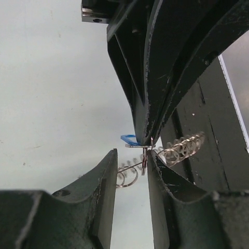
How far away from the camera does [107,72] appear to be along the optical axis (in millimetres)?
411

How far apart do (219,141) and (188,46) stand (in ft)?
1.043

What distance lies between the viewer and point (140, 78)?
125mm

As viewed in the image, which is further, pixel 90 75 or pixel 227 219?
pixel 90 75

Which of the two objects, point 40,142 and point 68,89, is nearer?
point 40,142

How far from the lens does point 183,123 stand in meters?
0.382

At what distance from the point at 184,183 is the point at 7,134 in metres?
0.380

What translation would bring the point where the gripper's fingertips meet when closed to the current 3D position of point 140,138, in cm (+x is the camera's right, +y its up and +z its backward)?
(0.7, 0.8, -1.1)

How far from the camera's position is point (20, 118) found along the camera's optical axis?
38.5 centimetres

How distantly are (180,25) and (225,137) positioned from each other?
338 mm

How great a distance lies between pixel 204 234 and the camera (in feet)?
0.126

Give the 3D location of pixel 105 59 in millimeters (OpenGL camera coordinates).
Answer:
(-38, 133, -418)

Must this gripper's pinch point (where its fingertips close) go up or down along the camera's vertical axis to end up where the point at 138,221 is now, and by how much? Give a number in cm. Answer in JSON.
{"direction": "down", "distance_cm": 14.8}

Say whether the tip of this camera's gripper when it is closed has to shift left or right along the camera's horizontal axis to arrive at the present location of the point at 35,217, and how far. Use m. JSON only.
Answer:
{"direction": "left", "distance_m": 0.020}

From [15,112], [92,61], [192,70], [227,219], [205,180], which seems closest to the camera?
[227,219]

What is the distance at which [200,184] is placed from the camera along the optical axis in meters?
0.355

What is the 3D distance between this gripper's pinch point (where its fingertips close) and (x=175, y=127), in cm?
25.0

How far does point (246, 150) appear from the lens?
369mm

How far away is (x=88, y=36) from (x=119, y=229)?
1.250ft

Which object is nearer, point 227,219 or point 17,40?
point 227,219

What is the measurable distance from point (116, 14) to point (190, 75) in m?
0.057

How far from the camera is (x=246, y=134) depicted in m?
0.379

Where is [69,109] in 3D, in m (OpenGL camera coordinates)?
(-0.104, 0.029, -0.390)

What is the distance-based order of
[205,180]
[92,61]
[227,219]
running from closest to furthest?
[227,219]
[205,180]
[92,61]

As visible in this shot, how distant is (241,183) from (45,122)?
37.7cm

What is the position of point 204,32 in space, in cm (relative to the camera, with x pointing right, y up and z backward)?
(3.6, 4.1, -8.9)

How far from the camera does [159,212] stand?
3.01 inches
